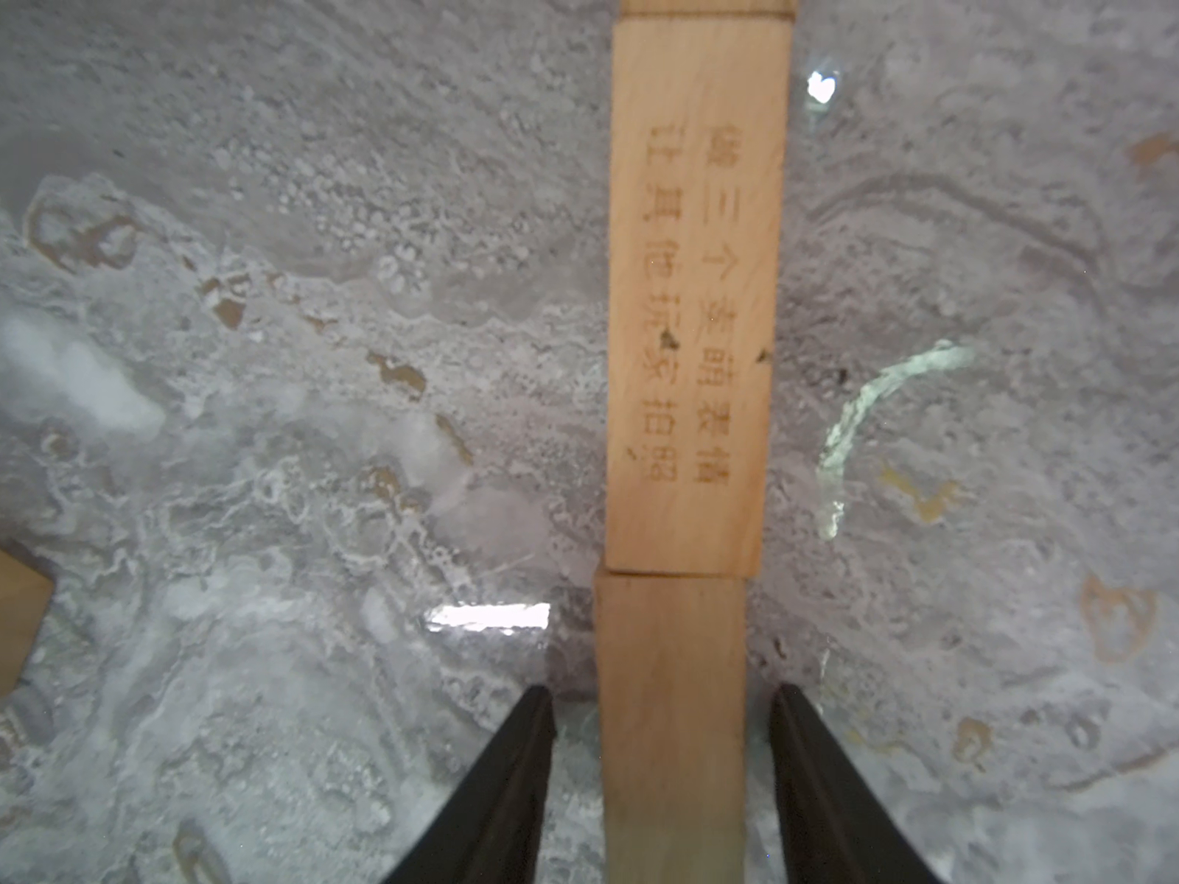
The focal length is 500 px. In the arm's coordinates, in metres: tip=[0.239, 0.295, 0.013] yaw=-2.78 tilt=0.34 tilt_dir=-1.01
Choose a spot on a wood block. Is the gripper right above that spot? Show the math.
Wood block: pixel (667, 621)
Spot straight below the gripper: (659, 716)
Error right in the image ≈ 0.002 m
Error up in the image ≈ 0.024 m
Image right, in the arm's axes = (cos(yaw), sin(yaw)) = (cos(-2.78), sin(-2.78)) = (-0.935, -0.354)
Image up, in the arm's axes = (-sin(yaw), cos(yaw)) = (0.354, -0.935)
Move = error right · image right + error up · image up = 0.002 · (-0.935, -0.354) + 0.024 · (0.354, -0.935) = (0.007, -0.023) m
Target = tip + move = (0.239, 0.295) + (0.007, -0.023) = (0.246, 0.272) m
Length of the move = √(0.007² + (-0.023)²) = 0.024 m
Lined up (within 0.02 m)? 0.024 ≥ 0.02, so no
